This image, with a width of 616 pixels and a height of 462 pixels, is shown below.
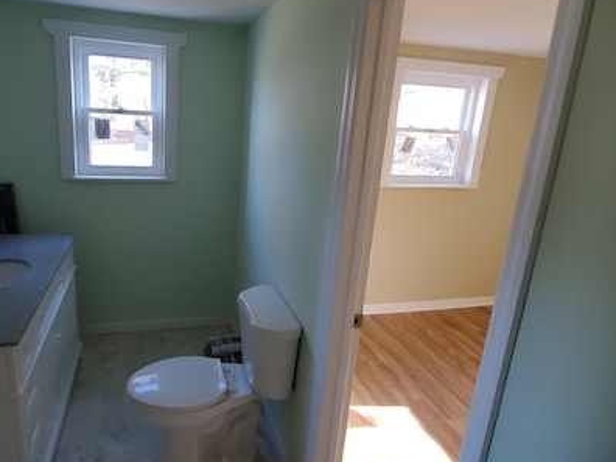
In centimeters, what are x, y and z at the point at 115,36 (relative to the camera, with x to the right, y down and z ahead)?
(-120, -121, 211)

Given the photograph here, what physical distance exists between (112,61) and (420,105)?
235 cm

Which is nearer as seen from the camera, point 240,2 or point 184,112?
point 240,2

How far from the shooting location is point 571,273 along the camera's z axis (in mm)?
699

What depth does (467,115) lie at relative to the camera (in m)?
3.36

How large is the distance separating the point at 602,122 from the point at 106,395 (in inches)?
95.8

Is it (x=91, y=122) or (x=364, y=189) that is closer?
(x=364, y=189)

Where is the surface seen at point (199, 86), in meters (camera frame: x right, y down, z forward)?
(-0.74, -0.98, 2.43)

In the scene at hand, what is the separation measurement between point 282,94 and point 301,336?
1136mm

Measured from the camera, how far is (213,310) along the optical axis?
295 cm

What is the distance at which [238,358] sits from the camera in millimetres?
2248

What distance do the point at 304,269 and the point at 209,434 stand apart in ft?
2.79

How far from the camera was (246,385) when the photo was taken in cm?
176

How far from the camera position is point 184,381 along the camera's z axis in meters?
1.69

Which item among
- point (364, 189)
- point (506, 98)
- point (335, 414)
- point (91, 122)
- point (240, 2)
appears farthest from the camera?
point (506, 98)

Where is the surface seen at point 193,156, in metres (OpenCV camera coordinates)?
(-0.82, -0.53, 2.55)

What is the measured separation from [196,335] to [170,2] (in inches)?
87.8

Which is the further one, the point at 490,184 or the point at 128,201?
the point at 490,184

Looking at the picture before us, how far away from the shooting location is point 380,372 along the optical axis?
2.75 m

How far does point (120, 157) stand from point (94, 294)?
101cm

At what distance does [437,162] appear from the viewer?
3.42 m

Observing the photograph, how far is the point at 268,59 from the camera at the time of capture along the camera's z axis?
204 cm

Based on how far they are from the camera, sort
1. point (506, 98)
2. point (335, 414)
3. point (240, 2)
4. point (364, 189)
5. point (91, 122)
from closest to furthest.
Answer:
point (364, 189) → point (335, 414) → point (240, 2) → point (91, 122) → point (506, 98)
